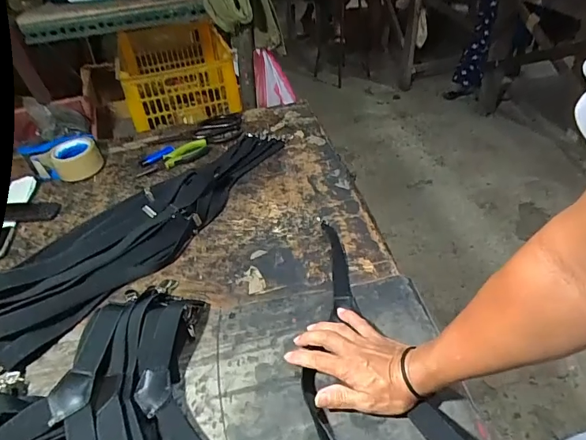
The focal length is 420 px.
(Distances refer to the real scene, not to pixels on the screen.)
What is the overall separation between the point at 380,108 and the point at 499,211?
906 millimetres

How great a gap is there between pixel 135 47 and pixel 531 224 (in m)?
1.71

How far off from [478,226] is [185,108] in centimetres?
135.6

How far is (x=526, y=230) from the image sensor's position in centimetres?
183.1

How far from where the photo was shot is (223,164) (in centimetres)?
82.1

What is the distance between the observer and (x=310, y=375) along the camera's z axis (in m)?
0.52

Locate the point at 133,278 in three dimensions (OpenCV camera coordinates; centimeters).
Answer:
(-24.6, 9.0, 65.3)

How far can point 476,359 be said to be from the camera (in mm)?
383

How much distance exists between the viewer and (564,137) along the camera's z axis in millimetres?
2290

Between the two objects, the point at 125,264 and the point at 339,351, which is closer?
the point at 339,351

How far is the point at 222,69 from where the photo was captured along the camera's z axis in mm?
992

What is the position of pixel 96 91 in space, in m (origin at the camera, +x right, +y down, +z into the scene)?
(-0.697, -0.454, 1.496)

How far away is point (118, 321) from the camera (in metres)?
0.53

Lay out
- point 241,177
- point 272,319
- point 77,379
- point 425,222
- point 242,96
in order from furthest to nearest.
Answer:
point 425,222 → point 242,96 → point 241,177 → point 272,319 → point 77,379

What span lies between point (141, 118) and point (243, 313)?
658 millimetres

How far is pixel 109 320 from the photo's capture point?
534 millimetres

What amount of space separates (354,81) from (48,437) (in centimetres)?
255.1

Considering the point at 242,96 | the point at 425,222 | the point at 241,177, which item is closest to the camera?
the point at 241,177

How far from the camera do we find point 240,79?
0.97 metres

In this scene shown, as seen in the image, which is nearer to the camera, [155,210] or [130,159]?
[155,210]

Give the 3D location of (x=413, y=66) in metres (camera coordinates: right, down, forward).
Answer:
(0.755, -0.962, 2.655)

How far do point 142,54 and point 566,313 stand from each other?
1251 millimetres
